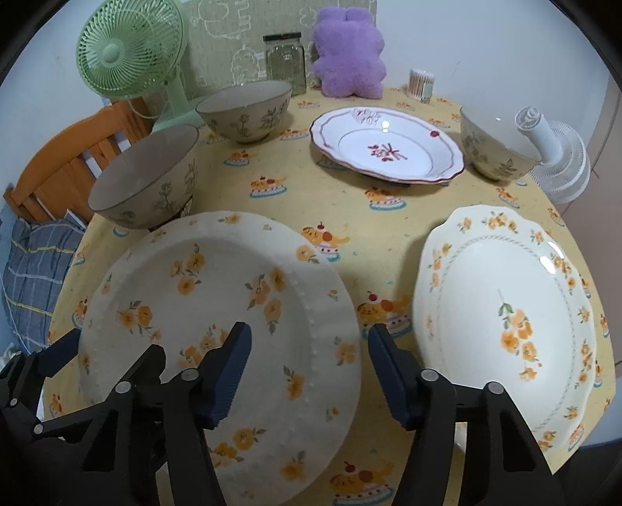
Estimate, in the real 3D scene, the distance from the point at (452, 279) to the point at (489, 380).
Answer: roughly 79 mm
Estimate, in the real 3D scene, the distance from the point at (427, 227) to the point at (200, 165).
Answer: roughly 272 mm
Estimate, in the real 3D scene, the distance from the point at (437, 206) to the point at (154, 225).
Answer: roughly 270 mm
